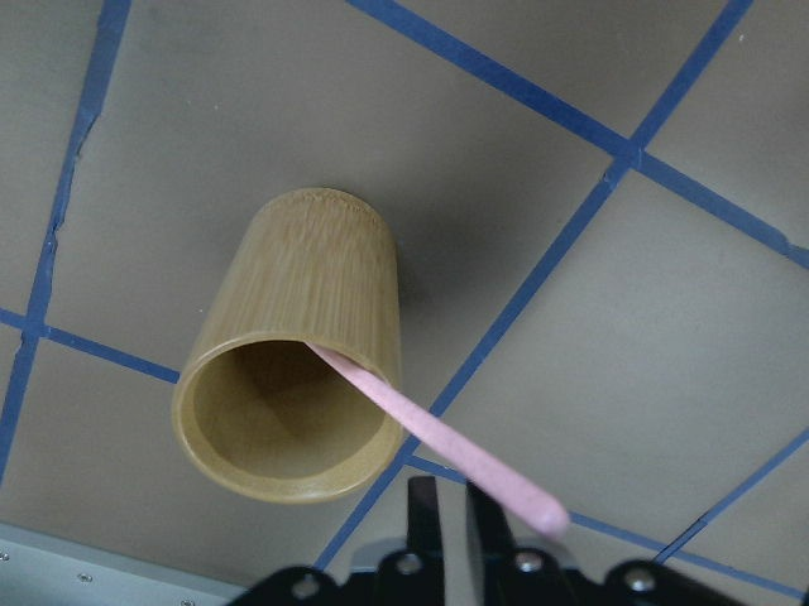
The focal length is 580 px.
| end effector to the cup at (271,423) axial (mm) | 95 |
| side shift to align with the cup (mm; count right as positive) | -71 |
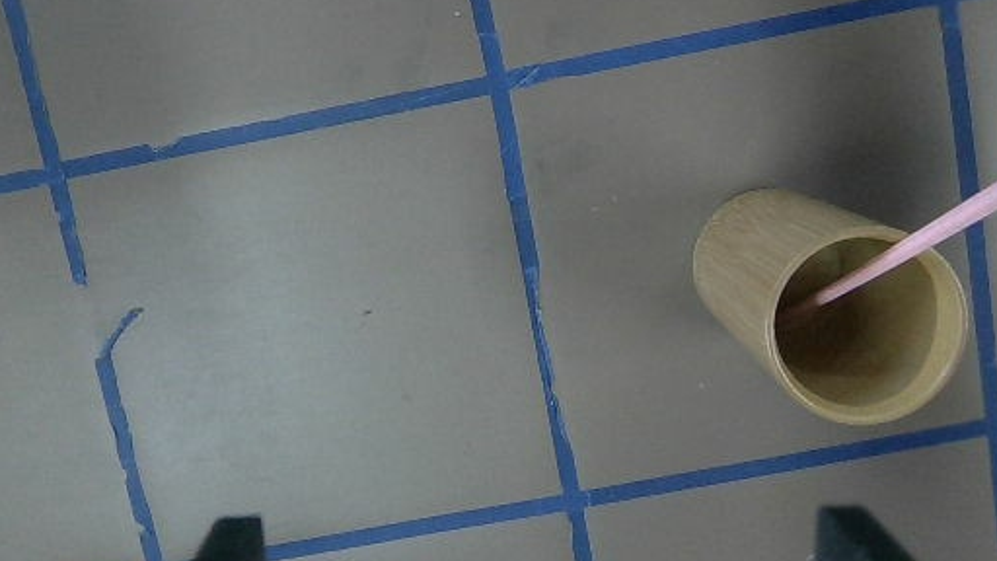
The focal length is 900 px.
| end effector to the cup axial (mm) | 250 |
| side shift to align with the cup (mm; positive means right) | +175 |
